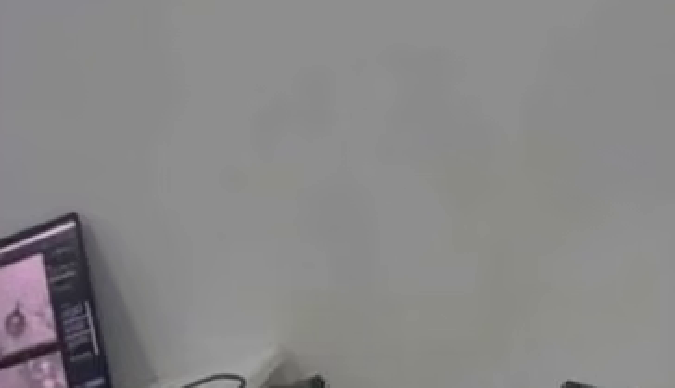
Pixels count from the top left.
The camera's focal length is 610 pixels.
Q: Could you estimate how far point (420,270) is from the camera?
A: 0.738 m
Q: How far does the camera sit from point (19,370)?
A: 0.851 m
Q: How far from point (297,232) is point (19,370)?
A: 0.419 m
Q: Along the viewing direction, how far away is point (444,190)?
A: 0.724 m
